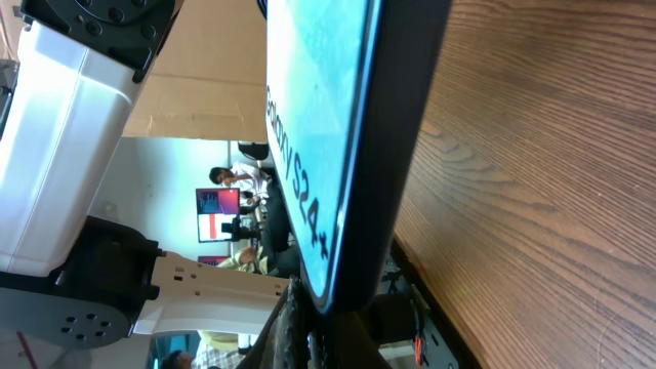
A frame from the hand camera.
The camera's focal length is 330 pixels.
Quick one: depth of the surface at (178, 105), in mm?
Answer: 841 mm from the camera.
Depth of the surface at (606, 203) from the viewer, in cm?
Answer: Depth: 24.7 cm.
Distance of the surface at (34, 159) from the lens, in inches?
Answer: It's 8.0 in away.
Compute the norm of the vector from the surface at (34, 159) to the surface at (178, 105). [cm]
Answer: That's roughly 69.1 cm.
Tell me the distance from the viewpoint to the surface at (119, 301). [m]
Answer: Somewhere near 0.270 m.
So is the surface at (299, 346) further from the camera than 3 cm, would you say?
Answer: Yes.
